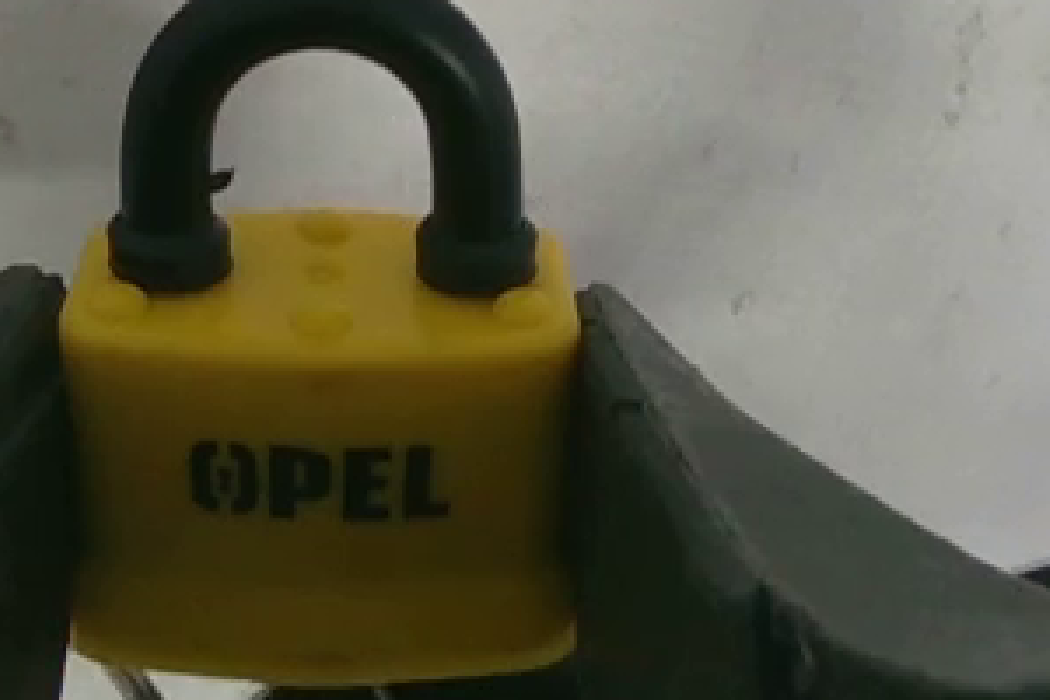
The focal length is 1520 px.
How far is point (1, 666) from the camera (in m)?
0.106
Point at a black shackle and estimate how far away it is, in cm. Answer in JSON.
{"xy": [285, 8], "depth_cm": 11.9}
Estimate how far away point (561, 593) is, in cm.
12.9
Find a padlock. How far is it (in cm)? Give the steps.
Pixel: (313, 351)
Edges: (64, 322), (579, 322)
Span in pixels = 579 - 64 = 515 px
Physical span ≈ 4.2 cm
Depth = focal length * physical span / span in pixels = 1520 * 4.2 / 515 = 12.4 cm
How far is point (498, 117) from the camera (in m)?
0.123
